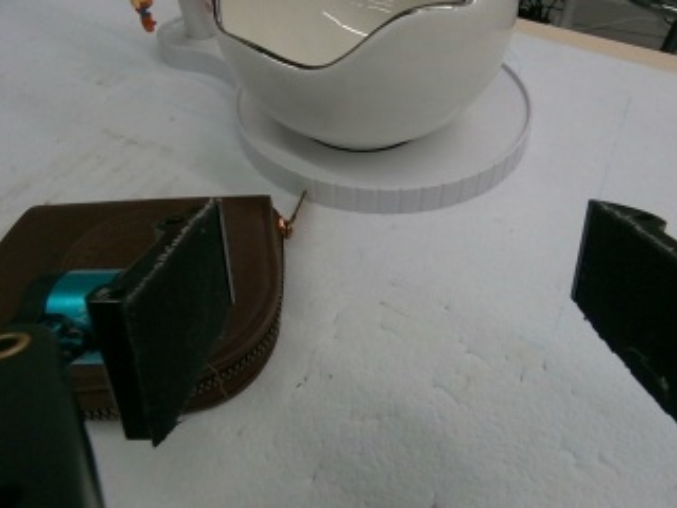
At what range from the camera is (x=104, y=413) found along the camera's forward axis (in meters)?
0.151

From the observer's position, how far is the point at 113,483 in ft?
0.476

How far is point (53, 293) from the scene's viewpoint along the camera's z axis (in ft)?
0.273

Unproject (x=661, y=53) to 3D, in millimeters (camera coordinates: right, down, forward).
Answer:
(249, -154, 337)

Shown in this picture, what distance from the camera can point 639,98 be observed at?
27.4 cm

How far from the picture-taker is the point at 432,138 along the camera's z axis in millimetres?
233

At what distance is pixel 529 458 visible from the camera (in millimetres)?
143

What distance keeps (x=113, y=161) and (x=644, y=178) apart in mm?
277

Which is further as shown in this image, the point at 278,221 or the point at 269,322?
the point at 278,221

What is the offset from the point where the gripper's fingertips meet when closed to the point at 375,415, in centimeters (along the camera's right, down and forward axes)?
(-0.3, 4.8, 4.3)

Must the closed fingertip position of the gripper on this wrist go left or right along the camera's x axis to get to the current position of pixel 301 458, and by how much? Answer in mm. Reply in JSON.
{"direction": "left", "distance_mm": 27}

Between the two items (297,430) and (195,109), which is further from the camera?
(195,109)

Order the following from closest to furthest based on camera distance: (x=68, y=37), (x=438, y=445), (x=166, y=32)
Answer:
(x=438, y=445) < (x=166, y=32) < (x=68, y=37)

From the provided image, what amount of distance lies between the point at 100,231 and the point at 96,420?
6.7 centimetres

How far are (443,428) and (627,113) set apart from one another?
0.229 metres

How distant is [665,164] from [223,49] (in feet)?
0.749

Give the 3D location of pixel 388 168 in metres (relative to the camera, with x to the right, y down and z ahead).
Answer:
(0.024, -0.041, 0.219)

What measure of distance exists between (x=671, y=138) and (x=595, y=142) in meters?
0.046

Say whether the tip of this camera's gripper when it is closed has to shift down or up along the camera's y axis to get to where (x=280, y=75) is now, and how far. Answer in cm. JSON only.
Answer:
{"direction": "up", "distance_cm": 7.5}

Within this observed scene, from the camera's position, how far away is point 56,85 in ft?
0.990

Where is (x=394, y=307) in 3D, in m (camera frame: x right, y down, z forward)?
(0.023, 0.021, 0.182)

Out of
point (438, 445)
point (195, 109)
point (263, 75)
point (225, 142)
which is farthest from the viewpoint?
point (195, 109)

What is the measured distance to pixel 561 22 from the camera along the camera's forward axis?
1511 millimetres

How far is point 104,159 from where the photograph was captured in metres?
0.250

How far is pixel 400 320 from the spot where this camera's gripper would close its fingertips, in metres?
0.070

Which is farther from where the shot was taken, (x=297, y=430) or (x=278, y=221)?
(x=278, y=221)
